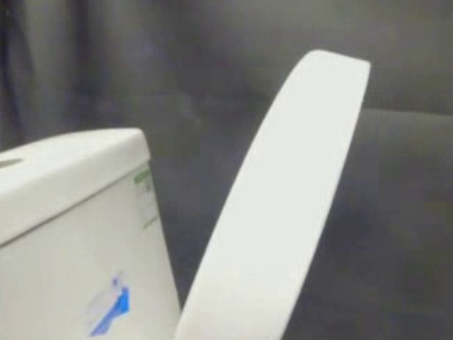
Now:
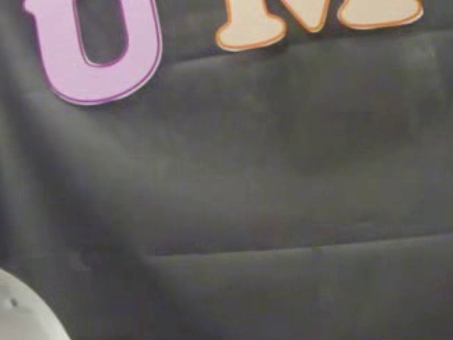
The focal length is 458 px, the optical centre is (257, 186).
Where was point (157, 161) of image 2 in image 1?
out of view
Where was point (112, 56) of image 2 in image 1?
out of view
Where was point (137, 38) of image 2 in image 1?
out of view
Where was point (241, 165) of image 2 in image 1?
[425, 15]
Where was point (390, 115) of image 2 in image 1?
out of view
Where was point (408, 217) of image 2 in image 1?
out of view
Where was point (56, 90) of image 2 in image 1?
out of view
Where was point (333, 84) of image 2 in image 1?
out of view
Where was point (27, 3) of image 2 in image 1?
out of view
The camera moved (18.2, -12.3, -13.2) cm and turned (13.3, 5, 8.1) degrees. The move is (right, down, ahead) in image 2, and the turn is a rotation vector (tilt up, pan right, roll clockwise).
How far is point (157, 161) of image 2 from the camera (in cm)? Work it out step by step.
Same point in image 1: out of view, so can't triangulate
Depth by eye ≈ 81.2 cm
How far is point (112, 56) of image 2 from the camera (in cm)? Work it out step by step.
Same point in image 1: out of view, so can't triangulate
Depth by eye ≈ 81.5 cm
